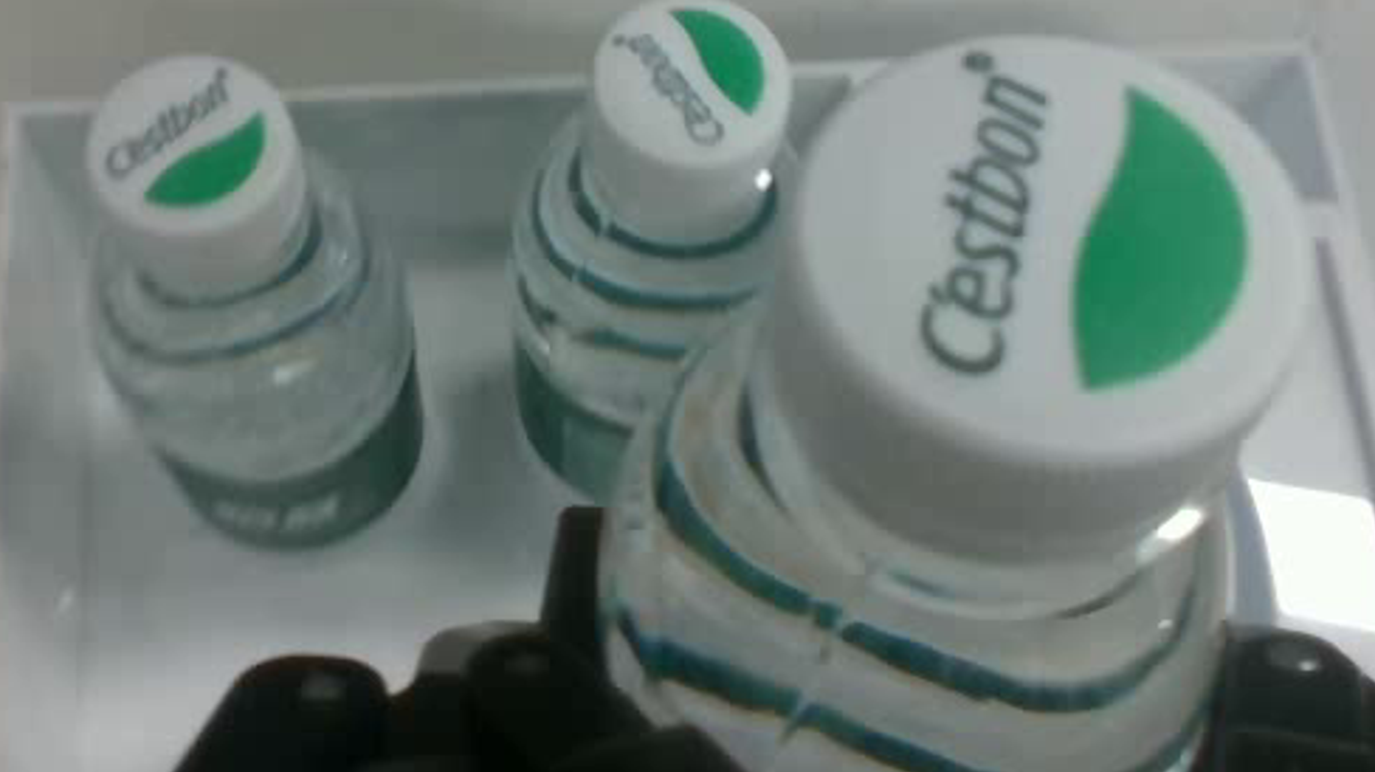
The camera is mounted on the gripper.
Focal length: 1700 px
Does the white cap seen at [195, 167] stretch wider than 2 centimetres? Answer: yes
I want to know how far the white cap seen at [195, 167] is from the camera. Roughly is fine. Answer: 26 centimetres
